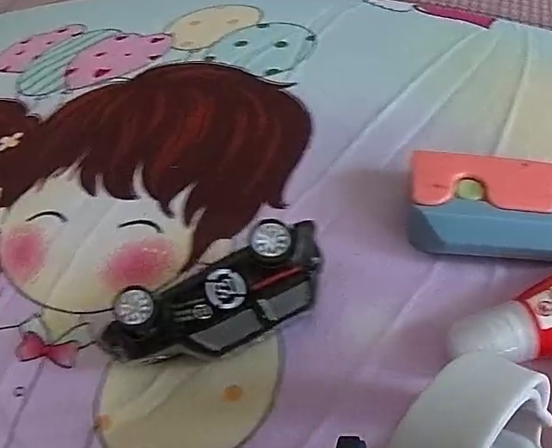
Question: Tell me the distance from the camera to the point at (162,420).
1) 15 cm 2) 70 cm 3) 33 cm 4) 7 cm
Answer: 1

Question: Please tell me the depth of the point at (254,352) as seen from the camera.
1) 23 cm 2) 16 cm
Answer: 2

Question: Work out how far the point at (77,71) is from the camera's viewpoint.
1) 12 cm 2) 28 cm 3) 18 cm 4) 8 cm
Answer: 2

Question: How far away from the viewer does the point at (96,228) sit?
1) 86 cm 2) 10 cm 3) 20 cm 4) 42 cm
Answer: 3

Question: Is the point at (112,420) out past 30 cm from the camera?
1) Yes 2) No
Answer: 2

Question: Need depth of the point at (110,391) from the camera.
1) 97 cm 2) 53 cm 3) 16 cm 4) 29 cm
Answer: 3

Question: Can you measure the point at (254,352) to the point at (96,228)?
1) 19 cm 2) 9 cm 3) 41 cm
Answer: 2

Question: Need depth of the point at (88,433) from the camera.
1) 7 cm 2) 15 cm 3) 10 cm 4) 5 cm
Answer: 2

